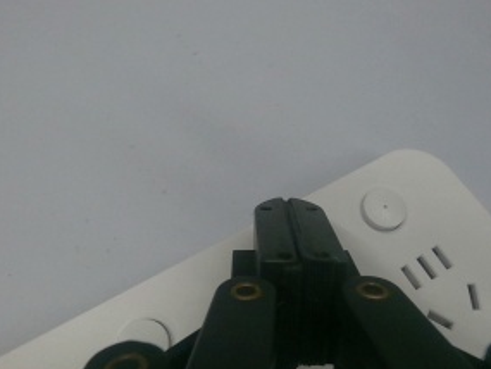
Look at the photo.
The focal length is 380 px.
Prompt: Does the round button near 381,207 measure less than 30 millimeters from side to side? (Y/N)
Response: Y

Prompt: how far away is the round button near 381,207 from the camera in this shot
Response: 4.8 inches.

